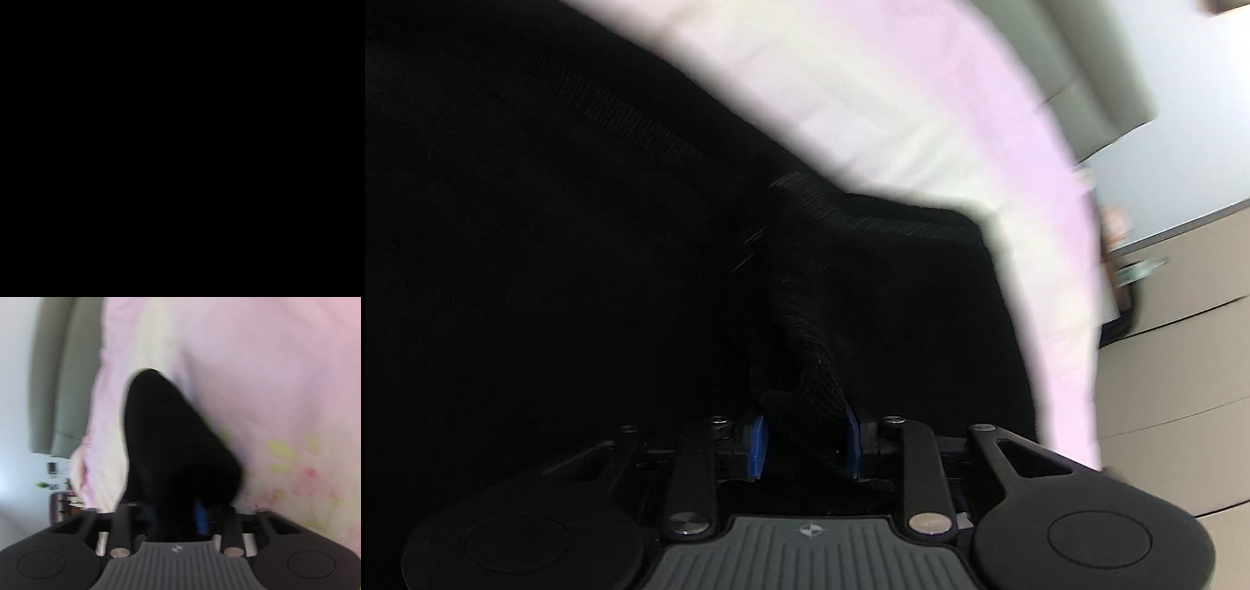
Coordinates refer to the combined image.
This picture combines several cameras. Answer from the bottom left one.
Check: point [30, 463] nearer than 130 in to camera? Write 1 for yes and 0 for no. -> 1
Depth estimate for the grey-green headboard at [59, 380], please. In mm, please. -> About 916 mm
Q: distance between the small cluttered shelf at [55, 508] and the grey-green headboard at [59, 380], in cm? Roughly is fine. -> About 147 cm
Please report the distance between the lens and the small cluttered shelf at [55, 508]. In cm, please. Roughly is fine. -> About 168 cm
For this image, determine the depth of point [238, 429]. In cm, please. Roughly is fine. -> About 17 cm
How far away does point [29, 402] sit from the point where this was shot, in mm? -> About 971 mm
